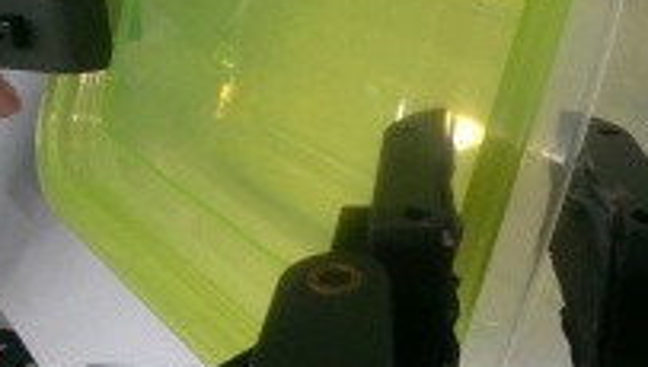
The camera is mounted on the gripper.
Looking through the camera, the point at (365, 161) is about 15.9 cm away.
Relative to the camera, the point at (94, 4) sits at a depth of 18.4 cm.
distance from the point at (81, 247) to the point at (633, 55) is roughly 21.4 cm
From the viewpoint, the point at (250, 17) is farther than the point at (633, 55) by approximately 4.2 cm.
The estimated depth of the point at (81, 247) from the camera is 27.7 cm.
